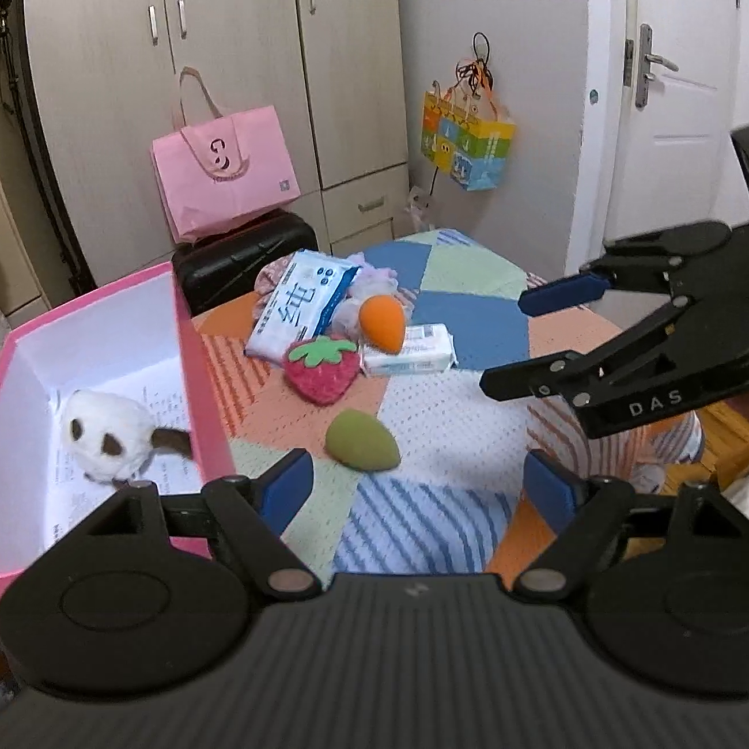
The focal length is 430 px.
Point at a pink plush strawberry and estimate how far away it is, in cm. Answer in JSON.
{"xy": [321, 367], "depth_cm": 35.0}
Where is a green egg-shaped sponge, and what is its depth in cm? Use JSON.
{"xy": [359, 441], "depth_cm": 30.0}
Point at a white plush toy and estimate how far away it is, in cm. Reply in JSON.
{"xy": [109, 432], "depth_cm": 26.7}
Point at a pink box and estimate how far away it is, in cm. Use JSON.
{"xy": [128, 339], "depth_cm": 37.2}
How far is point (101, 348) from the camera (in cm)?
36.0
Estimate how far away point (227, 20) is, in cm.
72.7
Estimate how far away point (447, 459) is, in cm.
31.8
